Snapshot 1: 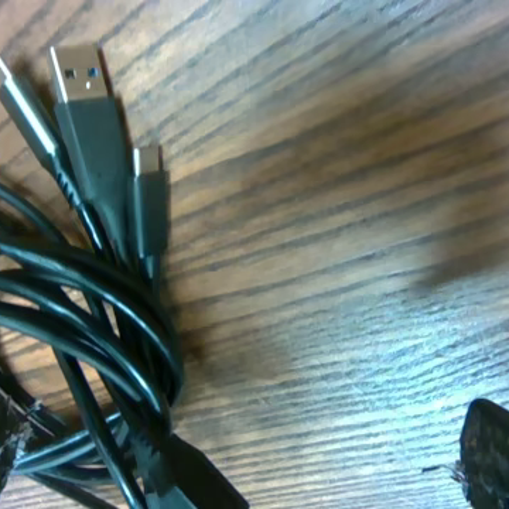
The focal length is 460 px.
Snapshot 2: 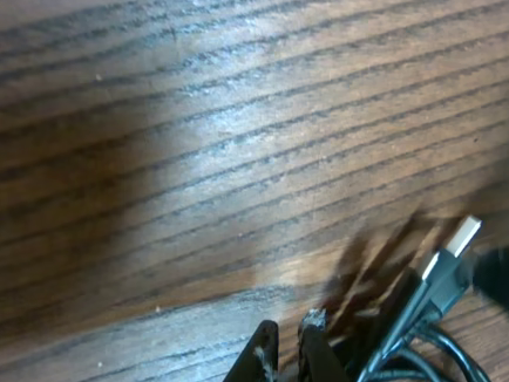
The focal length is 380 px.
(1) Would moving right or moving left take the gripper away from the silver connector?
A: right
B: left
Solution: B: left
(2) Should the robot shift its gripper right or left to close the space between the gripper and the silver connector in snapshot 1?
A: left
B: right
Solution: A: left
